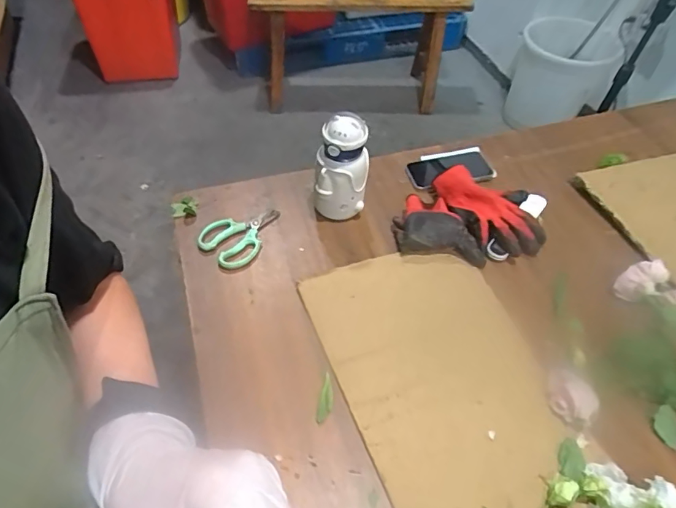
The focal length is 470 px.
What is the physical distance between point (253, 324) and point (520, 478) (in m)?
0.41

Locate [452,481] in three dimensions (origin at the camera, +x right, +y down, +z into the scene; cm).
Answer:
(13.7, 27.6, 58.0)

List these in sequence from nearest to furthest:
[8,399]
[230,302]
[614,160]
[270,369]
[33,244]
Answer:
[8,399] < [33,244] < [270,369] < [230,302] < [614,160]

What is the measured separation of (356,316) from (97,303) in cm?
43.7

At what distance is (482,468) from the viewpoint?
590 millimetres

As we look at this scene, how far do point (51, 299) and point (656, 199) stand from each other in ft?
3.09

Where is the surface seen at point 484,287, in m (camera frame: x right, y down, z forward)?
(0.227, 0.054, 0.772)

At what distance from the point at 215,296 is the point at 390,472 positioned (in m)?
0.36

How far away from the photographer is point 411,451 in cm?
60.2

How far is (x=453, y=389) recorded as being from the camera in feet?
2.15

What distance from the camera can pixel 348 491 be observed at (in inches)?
22.73

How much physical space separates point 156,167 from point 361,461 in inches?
60.56

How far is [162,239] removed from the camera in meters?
1.76

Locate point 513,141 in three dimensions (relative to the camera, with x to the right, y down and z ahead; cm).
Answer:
(33.7, -21.6, 97.3)

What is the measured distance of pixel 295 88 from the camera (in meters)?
2.12

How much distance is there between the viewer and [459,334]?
0.71m

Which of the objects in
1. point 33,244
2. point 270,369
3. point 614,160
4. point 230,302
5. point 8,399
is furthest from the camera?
point 614,160

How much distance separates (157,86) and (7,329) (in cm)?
223.3

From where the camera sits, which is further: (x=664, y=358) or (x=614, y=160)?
(x=614, y=160)

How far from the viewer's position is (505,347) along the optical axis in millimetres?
704

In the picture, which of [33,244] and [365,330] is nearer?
[33,244]

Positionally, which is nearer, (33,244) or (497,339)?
(33,244)

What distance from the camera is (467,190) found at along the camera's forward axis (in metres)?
0.84
